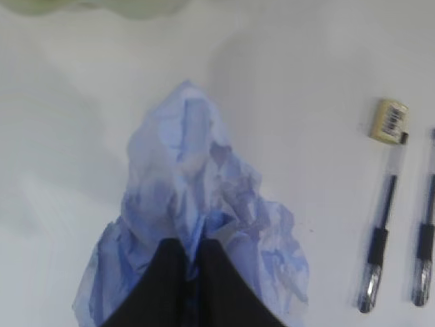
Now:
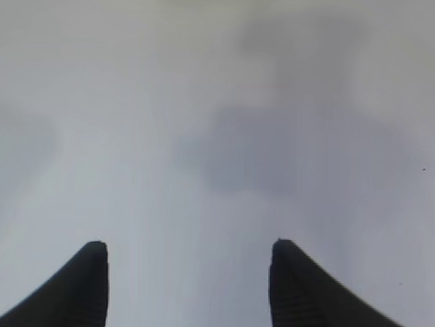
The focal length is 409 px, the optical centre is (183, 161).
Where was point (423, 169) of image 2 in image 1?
[311, 231]
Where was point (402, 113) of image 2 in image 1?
[294, 169]
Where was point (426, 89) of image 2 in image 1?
[320, 143]
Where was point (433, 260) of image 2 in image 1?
out of view
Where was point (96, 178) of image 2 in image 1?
out of view
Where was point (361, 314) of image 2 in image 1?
on the gripper
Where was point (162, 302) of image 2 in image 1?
out of view
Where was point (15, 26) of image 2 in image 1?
out of view
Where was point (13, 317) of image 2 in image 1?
on the gripper
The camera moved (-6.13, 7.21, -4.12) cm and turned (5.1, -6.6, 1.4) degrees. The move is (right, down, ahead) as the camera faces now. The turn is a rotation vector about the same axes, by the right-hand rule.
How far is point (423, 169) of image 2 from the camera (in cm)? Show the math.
Same point in image 1: (311, 231)
Lens distortion: small
Corrected for the turn = (311, 231) rotated by (-5.1, 6.6, -1.4) degrees = (370, 269)
Disparity in y = 269 - 169 = 100 px
Pixels from centre = 269 - 161 = 108 px
Depth = (focal length × move down - pixels from centre × move ahead) / disparity = (409 × 7.21 - 108 × (-4.12)) / 100 = (2948.89 - (-444.96)) / 100 = 3393.85 / 100 = 33.9 cm
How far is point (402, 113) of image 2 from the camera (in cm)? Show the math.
Same point in image 1: (294, 169)
Lens distortion: small
Corrected for the turn = (294, 169) rotated by (-5.1, 6.6, -1.4) degrees = (348, 203)
Disparity in y = 203 - 113 = 90 px
Pixels from centre = 203 - 161 = 42 px
Depth = (focal length × move down - pixels from centre × move ahead) / disparity = (409 × 7.21 - 42 × (-4.12)) / 90 = (2948.89 - (-173.04)) / 90 = 3121.93 / 90 = 34.7 cm
